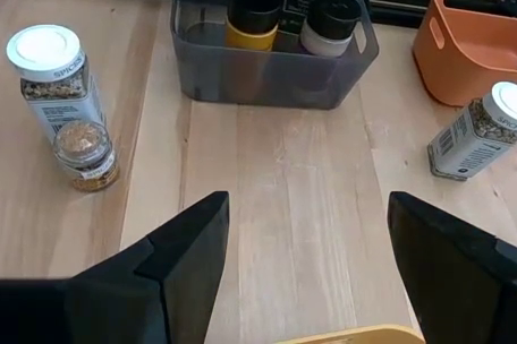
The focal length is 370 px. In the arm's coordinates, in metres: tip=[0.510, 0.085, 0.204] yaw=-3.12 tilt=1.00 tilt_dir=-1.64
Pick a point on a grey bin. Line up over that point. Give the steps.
Grey bin: at (248, 79)
Where the gripper would land: (252, 329)
Offset right in the image ≈ -0.016 m
Offset up in the image ≈ 0.208 m
Image right, in the arm's axes = (cos(yaw), sin(yaw)) = (cos(-3.12), sin(-3.12)) = (-1.000, -0.022)
Image up, in the arm's axes = (-sin(yaw), cos(yaw)) = (0.022, -1.000)
Move = offset right · image right + offset up · image up = -0.016 · (-1.000, -0.022) + 0.208 · (0.022, -1.000) = (0.021, -0.208) m
Goal = tip + move = (0.510, 0.085) + (0.021, -0.208) = (0.531, -0.123) m
Distance to move = √(0.021² + (-0.208)²) = 0.209 m
Already lined up (within 0.02 m)? 0.209 ≥ 0.02, so no
